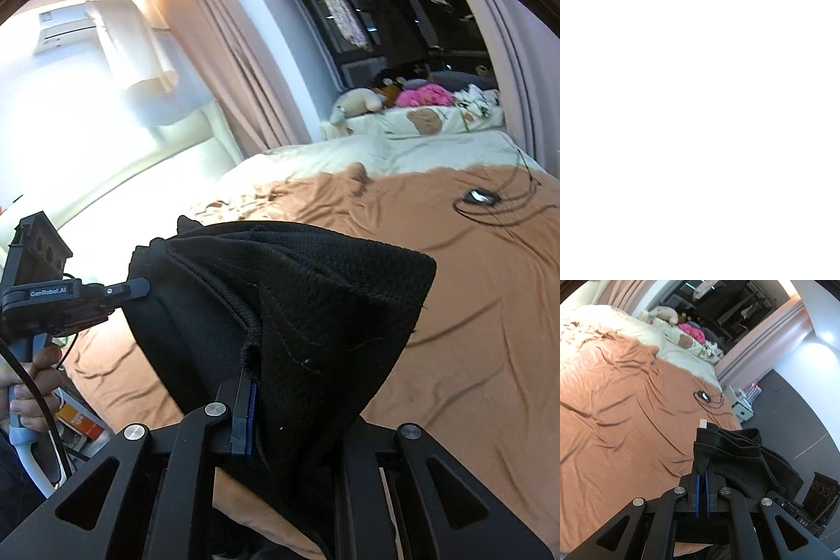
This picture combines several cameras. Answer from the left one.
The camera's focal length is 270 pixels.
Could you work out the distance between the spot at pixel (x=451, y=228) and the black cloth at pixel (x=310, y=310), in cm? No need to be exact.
Approximately 47 cm.
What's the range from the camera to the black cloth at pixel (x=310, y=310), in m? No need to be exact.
About 0.07 m from the camera.
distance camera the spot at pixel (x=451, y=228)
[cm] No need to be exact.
It's about 42 cm away.
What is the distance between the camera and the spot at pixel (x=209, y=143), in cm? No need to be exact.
Somewhere near 157 cm.
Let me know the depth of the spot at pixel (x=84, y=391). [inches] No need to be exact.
I'd estimate 18 in.
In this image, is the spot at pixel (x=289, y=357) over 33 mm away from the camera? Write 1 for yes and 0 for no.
1
